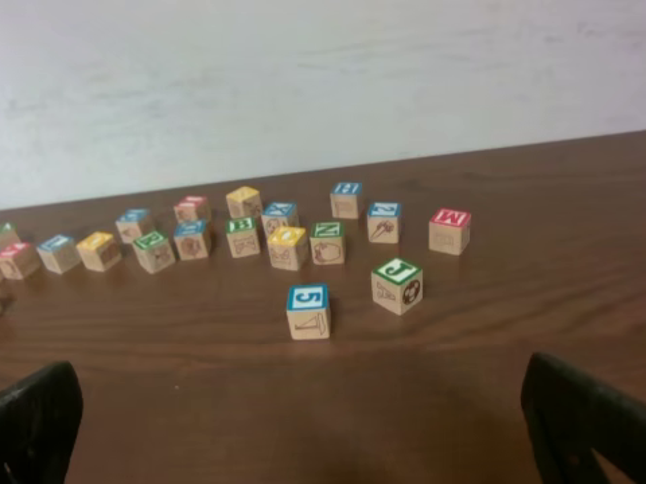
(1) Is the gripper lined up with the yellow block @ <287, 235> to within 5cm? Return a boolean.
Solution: false
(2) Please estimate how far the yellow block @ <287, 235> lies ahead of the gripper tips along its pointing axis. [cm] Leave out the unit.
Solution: 30.6
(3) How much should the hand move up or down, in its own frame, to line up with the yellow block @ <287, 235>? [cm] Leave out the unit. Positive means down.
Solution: 9.7
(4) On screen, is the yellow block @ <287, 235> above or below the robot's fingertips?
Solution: above
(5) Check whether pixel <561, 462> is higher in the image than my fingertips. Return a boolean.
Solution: false
